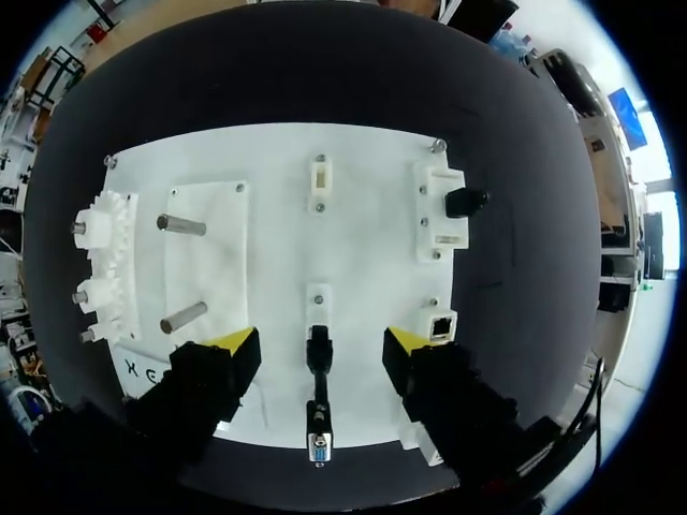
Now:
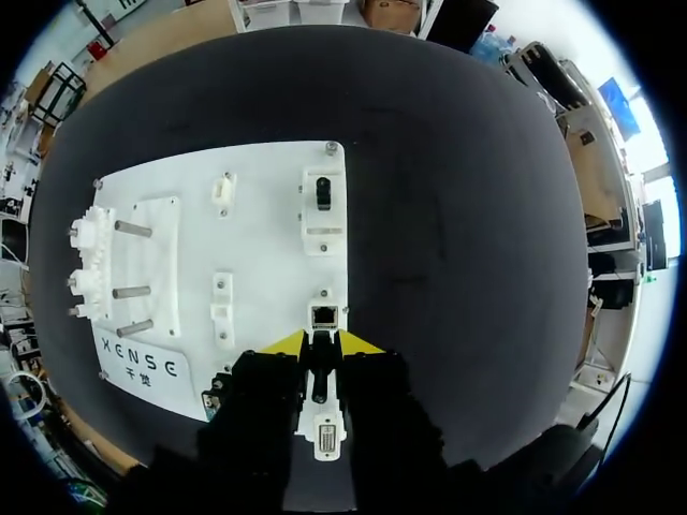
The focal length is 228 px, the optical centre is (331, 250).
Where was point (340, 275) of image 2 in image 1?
[446, 282]
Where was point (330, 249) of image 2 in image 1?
[442, 257]
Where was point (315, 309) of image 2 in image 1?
[434, 321]
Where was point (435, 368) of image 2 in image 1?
[498, 364]
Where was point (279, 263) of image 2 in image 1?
[389, 271]
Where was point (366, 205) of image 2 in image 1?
hidden
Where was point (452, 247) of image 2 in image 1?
[520, 253]
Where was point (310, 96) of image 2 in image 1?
[398, 82]
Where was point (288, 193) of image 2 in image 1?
[393, 190]
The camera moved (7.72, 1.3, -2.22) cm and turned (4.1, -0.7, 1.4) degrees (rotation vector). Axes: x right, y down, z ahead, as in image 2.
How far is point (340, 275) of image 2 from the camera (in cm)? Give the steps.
In image 1: (446, 282)
Lens distortion: too large to triangulate
Estimated depth ≈ 16.4 cm
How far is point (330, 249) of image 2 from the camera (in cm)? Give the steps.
In image 1: (442, 257)
Lens distortion: too large to triangulate
Estimated depth ≈ 16.2 cm
